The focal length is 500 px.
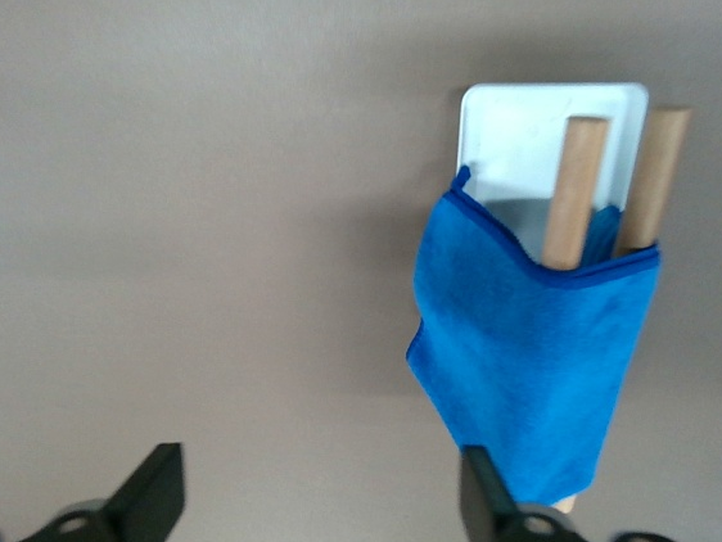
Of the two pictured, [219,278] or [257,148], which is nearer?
[257,148]

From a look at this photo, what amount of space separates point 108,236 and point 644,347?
41.0cm

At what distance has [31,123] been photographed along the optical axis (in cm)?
34.7

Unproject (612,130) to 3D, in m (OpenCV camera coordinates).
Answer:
(0.153, -0.086, 0.307)

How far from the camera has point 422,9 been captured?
11.68 inches

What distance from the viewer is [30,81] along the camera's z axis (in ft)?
1.100

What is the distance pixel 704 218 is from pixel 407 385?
237mm

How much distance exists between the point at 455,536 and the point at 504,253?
342 mm

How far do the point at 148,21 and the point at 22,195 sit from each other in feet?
0.545

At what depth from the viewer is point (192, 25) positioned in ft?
1.024

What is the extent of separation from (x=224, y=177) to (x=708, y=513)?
485mm

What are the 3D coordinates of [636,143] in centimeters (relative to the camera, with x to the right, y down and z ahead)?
(16.9, -7.8, 31.0)

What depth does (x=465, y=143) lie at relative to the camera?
317 millimetres

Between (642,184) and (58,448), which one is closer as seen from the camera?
(642,184)

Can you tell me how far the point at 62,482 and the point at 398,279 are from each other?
0.409 m

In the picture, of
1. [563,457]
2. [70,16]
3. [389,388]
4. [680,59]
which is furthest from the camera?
[389,388]

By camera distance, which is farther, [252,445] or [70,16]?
[252,445]

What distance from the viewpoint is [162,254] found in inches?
14.84

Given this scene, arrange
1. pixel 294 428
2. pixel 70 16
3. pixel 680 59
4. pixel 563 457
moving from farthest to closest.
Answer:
1. pixel 294 428
2. pixel 70 16
3. pixel 680 59
4. pixel 563 457

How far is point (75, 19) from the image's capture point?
317mm

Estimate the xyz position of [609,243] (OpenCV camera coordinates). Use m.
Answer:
(0.129, -0.014, 0.260)

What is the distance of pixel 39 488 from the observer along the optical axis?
495 millimetres

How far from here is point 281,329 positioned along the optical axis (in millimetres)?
391
